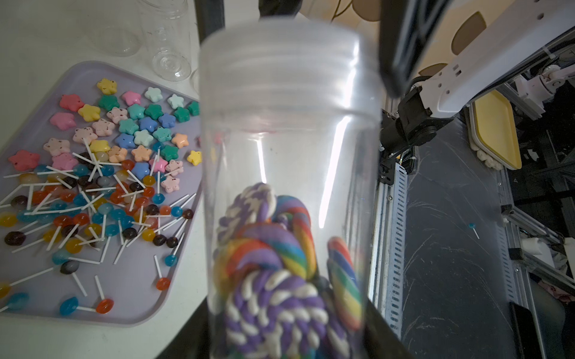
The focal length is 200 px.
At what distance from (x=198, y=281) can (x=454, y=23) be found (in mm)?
783

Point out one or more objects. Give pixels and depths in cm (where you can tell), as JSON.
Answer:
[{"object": "lilac tray", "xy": [130, 313], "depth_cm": 23.9}, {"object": "clear jar", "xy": [289, 149]}, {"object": "swirl lollipops", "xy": [280, 280]}]

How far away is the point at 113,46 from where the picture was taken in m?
0.330

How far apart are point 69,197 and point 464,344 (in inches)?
27.75

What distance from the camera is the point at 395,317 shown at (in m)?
0.364

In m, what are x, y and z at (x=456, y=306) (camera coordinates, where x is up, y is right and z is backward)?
(-0.252, 0.358, -0.423)

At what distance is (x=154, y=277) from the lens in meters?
0.256

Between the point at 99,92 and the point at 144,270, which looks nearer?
the point at 144,270

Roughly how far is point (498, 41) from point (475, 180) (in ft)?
1.596

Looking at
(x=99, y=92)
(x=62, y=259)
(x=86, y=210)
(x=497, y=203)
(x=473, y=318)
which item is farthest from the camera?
(x=497, y=203)

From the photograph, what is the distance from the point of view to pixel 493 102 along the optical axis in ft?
2.401

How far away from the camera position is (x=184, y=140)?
31.3cm

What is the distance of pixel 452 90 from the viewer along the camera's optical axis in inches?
12.30

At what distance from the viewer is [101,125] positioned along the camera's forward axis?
0.905 feet

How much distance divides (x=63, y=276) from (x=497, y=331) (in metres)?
0.788

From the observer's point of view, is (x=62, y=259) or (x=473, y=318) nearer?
(x=62, y=259)

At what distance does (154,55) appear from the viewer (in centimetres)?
33.5

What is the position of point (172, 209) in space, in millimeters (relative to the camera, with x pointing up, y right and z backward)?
(-40, -160, -280)
